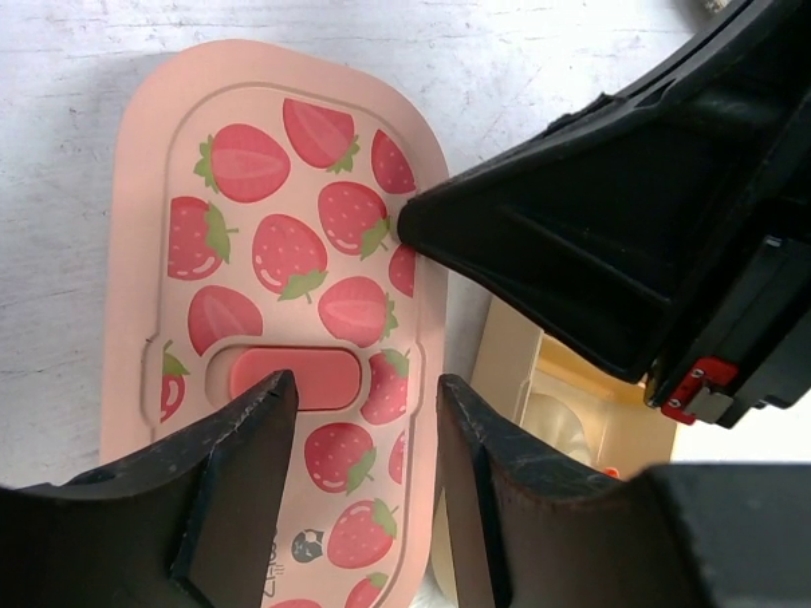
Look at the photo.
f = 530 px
(1) Determine whether the pink tray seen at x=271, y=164 is positioned to the right of the gripper in the frame.
Options: No | Yes
Solution: No
